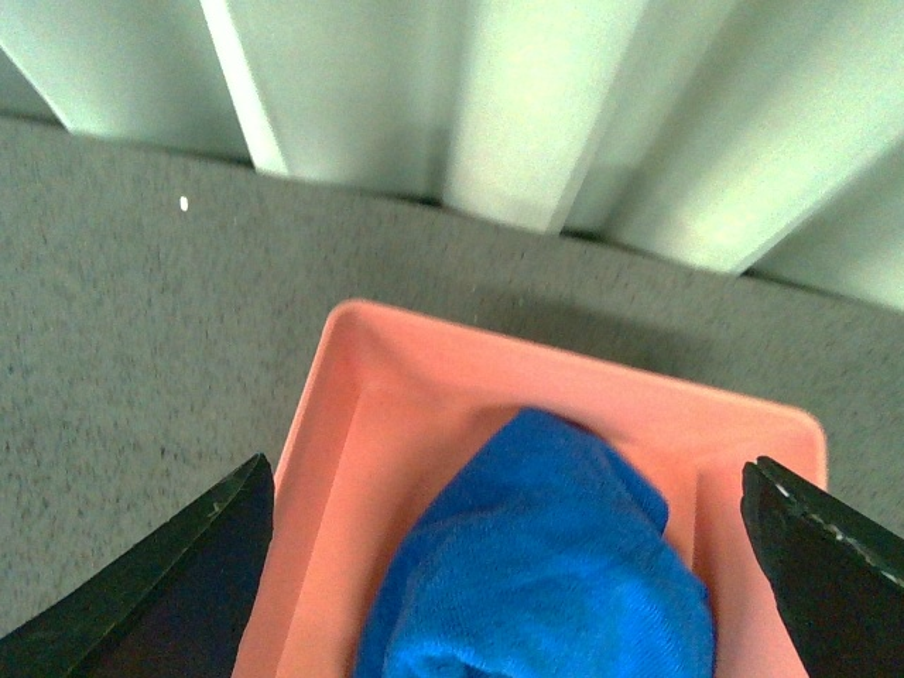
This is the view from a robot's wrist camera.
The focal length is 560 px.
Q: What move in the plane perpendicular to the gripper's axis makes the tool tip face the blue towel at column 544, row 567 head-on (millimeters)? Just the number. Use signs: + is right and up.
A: 33, -143
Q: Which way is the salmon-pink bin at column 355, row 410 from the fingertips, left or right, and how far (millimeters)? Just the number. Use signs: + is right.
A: -69
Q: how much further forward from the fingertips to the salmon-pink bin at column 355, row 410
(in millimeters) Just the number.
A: 206
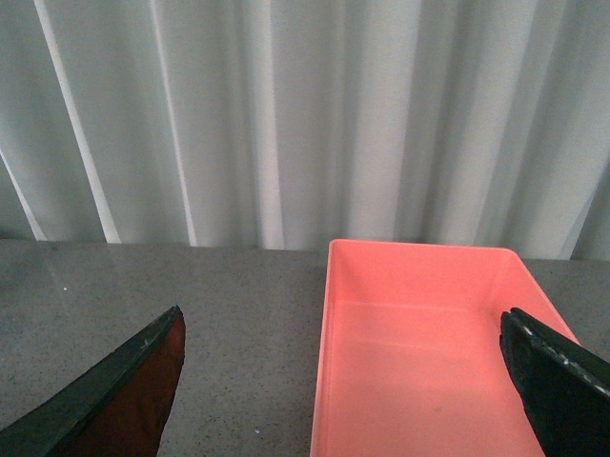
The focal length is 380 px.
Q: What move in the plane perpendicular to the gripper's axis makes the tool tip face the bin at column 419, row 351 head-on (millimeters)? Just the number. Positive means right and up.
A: 136, -300
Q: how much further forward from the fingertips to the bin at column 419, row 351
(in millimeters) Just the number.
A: 263
